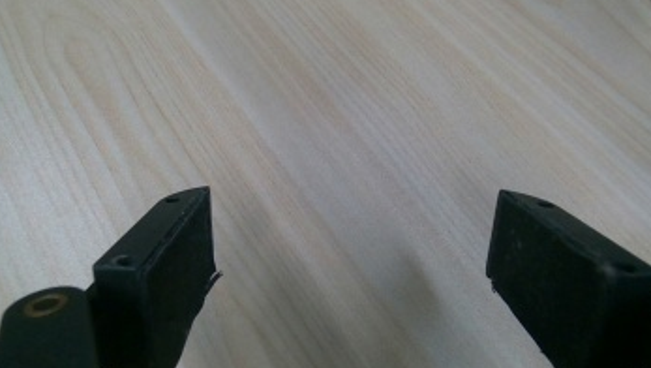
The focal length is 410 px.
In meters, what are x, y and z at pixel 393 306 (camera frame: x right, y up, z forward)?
(0.020, -0.037, 0.125)

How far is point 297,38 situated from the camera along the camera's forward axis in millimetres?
153

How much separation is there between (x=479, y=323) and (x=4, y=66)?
0.595 feet

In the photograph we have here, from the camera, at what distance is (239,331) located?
0.391 ft

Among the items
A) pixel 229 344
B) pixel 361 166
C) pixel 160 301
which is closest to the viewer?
pixel 160 301

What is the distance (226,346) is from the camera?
4.63 inches

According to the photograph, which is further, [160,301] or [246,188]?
[246,188]

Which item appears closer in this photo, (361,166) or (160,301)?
(160,301)

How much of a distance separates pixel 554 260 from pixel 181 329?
2.78 inches

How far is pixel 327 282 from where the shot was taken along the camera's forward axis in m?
0.126

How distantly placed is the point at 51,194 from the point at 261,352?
0.083 meters

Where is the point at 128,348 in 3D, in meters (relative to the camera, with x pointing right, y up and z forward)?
(-0.032, -0.027, 0.065)

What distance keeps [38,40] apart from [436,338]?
0.559 ft

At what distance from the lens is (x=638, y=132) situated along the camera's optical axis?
0.496 ft

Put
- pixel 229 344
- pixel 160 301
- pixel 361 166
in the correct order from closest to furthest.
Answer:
pixel 160 301, pixel 229 344, pixel 361 166

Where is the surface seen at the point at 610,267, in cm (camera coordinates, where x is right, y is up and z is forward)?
(4.4, -1.3, 6.4)

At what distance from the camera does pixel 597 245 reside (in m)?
0.071

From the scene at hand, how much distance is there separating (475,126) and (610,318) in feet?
0.302

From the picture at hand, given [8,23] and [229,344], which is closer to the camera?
[229,344]

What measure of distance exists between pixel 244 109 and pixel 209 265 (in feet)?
0.217

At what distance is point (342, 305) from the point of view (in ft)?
0.406

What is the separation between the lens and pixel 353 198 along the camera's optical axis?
13.5 cm

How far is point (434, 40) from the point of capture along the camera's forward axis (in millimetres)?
157
